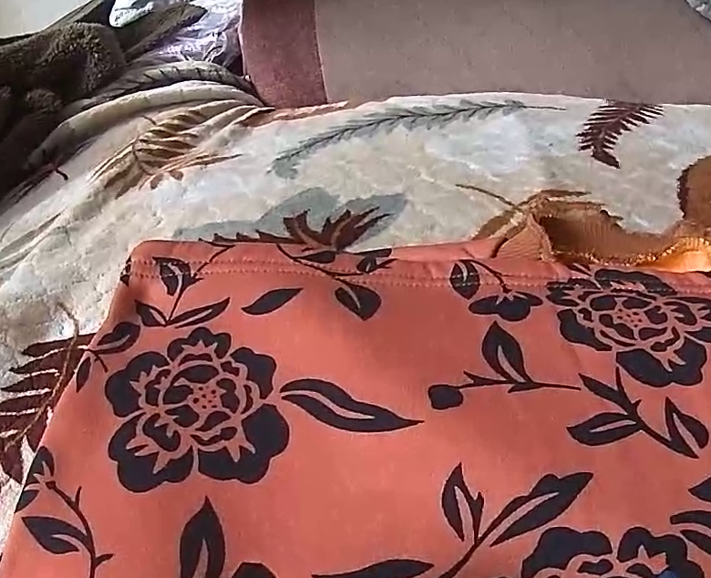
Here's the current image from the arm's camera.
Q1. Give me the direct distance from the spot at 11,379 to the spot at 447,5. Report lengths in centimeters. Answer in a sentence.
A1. They're about 49.0 centimetres apart.

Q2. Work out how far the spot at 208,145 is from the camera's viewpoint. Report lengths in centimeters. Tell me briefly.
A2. Looks like 47.8 centimetres.

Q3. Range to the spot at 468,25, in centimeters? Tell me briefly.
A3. 51.8 centimetres or so.

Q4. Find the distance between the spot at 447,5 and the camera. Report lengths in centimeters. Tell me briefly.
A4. 51.1 centimetres.

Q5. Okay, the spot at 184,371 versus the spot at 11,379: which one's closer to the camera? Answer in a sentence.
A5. The spot at 184,371 is closer.

